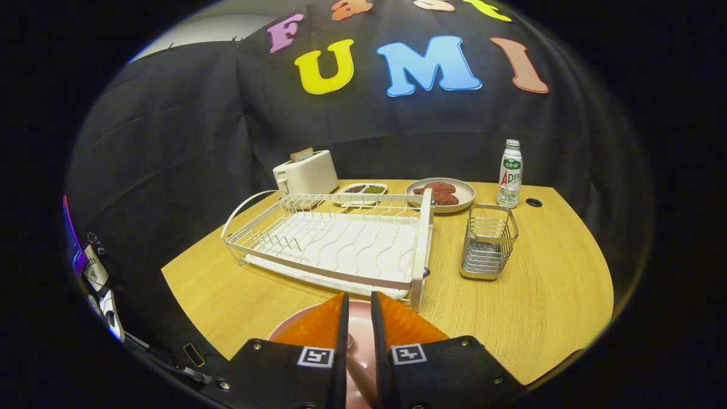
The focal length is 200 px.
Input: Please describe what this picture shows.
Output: A fisheye view from above a two-fingered gripper shows a wooden table holding a white dish rack, a toaster, dishes of food, a wire basket and a bottle, with colourful letters on a black curtain behind.
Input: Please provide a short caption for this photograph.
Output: Robot gripper facing a tabletop kitchen scene
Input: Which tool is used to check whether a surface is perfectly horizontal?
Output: A spirit level
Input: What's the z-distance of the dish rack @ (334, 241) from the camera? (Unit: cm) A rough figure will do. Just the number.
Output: 39
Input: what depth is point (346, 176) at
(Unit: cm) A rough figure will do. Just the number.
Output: 89
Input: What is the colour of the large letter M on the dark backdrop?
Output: Light blue
